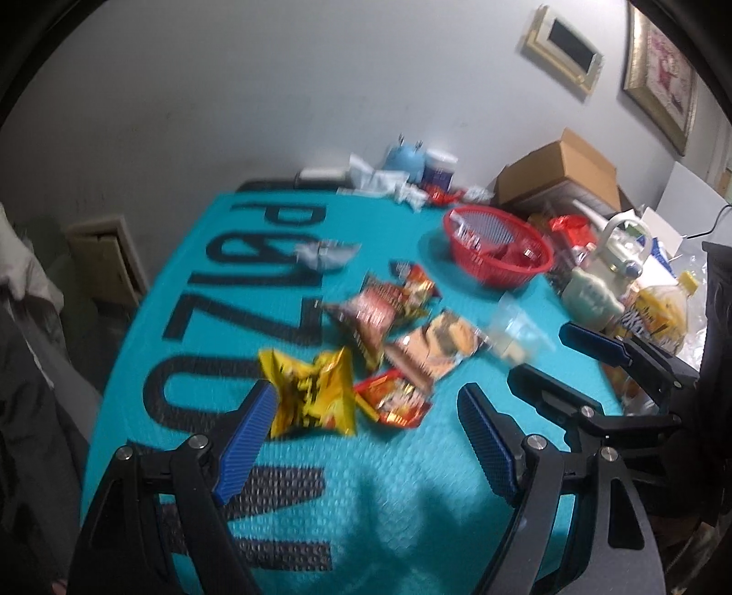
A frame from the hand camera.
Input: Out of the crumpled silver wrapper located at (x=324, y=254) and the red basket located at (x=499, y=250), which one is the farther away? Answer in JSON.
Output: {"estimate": "red basket"}
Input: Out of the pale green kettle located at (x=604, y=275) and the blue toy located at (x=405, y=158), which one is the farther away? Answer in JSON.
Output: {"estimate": "blue toy"}
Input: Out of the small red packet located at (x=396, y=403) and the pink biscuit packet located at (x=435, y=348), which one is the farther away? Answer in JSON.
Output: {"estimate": "pink biscuit packet"}
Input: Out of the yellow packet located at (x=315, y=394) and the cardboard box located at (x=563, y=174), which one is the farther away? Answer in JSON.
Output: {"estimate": "cardboard box"}
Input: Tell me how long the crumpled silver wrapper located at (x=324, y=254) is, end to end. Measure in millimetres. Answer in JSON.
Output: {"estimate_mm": 71}
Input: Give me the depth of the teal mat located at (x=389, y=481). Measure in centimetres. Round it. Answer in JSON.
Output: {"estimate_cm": 19}
